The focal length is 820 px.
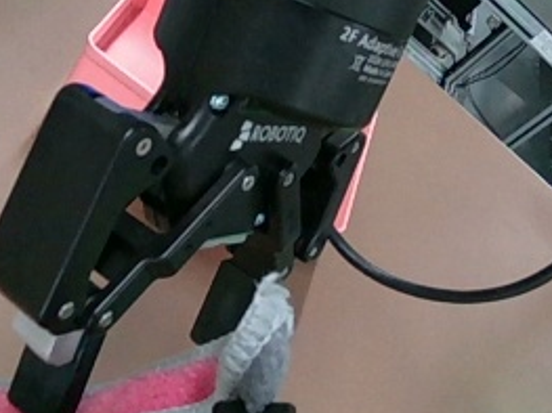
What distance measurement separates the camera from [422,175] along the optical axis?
4.152 ft

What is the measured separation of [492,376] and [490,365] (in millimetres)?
16

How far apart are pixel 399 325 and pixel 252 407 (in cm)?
87.3

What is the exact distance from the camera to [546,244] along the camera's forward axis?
139.6 centimetres

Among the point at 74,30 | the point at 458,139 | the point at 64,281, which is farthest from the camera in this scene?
the point at 458,139

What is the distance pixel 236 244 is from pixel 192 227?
56mm

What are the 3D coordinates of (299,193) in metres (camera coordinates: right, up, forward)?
(0.008, 0.005, 0.291)

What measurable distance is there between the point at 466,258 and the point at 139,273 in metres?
1.01

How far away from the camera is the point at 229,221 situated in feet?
0.89

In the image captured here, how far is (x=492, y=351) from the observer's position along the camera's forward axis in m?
1.12

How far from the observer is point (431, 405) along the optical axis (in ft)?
3.23

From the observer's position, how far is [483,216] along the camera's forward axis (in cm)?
131.1

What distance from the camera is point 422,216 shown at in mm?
1197

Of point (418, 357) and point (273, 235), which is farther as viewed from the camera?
point (418, 357)

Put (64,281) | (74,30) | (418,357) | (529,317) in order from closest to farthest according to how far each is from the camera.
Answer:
(64,281), (74,30), (418,357), (529,317)

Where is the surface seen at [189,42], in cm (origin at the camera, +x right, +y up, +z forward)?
(-2.7, 5.3, 25.9)

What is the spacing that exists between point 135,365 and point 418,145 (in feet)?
2.29

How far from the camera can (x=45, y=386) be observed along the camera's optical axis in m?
0.26

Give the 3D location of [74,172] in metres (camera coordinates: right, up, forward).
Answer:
(-0.059, 0.010, 0.240)

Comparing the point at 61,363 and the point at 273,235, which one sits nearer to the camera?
the point at 61,363

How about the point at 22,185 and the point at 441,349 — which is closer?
the point at 22,185

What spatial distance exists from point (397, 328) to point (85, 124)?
2.730 feet

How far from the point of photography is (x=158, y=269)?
25.8 cm
